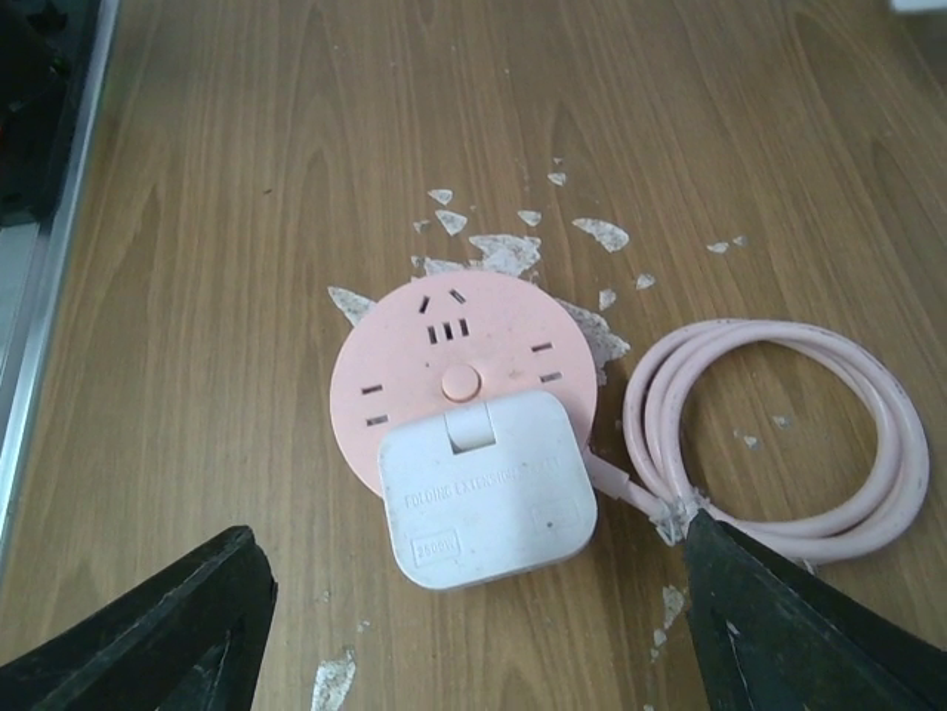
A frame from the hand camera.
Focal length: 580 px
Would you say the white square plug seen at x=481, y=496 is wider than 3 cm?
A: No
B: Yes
B
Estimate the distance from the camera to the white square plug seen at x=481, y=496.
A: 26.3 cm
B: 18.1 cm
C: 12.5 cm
B
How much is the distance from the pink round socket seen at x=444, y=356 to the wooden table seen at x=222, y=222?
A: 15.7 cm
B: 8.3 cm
A
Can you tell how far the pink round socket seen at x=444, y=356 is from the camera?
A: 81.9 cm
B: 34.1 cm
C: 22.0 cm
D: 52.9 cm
C
